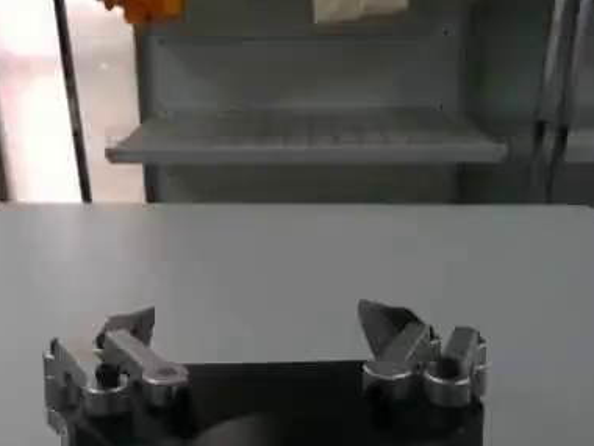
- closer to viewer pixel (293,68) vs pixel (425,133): pixel (425,133)
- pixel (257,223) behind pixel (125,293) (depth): 0.5 feet
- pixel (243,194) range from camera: 5.2 feet
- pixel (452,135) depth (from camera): 4.1 feet
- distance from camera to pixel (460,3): 4.5 feet
